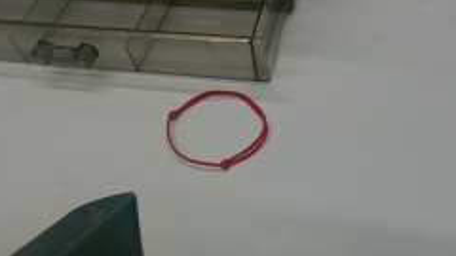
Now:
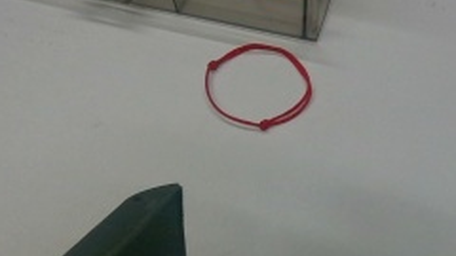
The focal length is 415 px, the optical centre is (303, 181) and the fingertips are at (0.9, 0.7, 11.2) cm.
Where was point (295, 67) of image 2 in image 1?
[251, 107]
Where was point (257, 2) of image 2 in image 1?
[210, 53]
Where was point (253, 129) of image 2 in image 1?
[215, 170]
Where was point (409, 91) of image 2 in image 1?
[361, 118]
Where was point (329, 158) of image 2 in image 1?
[290, 188]
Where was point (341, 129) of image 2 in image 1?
[298, 160]
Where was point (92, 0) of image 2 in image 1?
[55, 69]
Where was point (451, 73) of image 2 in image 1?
[399, 96]
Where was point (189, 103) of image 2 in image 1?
[151, 152]
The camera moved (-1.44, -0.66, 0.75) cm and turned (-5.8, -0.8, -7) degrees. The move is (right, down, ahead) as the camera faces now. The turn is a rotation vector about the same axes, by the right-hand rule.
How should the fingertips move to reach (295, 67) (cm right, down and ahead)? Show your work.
Match in image 1: (251, 107)
Lens distortion: small
Without the rotation = (251, 107) rotated by (5.8, 0.8, 7) degrees = (268, 57)
Shift in x = 268 - 295 = -27 px
Pixels from centre = 268 - 303 = -35 px
Depth = (focal length · move right - pixels from centre · move ahead) / shift = (415 · (-1.44) - (-35) · 0.75) / (-27) = (-597.6 - (-26.25)) / (-27) = -571.35 / (-27) = 21.2 cm
Right of the camera = (x - centre x) · depth / focal length = (295 - 303) · 21.2 / 415 = -0.4 cm
Down from the camera = (y - centre y) · depth / focal length = (67 - 181) · 21.2 / 415 = -5.8 cm
From the fingertips = (right, down, depth) - fingertips = (-0.4, -5.8, 21.2) - (0.9, 0.7, 11.2) = (-1.3, -6.5, 10.0) cm
Is that point where the fingertips would close? no
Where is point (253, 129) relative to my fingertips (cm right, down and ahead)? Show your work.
Match in image 1: (215, 170)
Lens distortion: small
Without the rotation = (215, 170) rotated by (5.8, 0.8, 7) degrees = (225, 117)
Shift in x = 225 - 253 = -28 px
Pixels from centre = 225 - 303 = -78 px
Depth = (focal length · move right - pixels from centre · move ahead) / shift = (415 · (-1.44) - (-78) · 0.75) / (-28) = (-597.6 - (-58.5)) / (-28) = -539.1 / (-28) = 19.3 cm
Right of the camera = (x - centre x) · depth / focal length = (253 - 303) · 19.3 / 415 = -2.3 cm
Down from the camera = (y - centre y) · depth / focal length = (129 - 181) · 19.3 / 415 = -2.4 cm
From the fingertips = (right, down, depth) - fingertips = (-2.3, -2.4, 19.3) - (0.9, 0.7, 11.2) = (-3.2, -3.1, 8.1) cm
Is that point where the fingertips would close? no
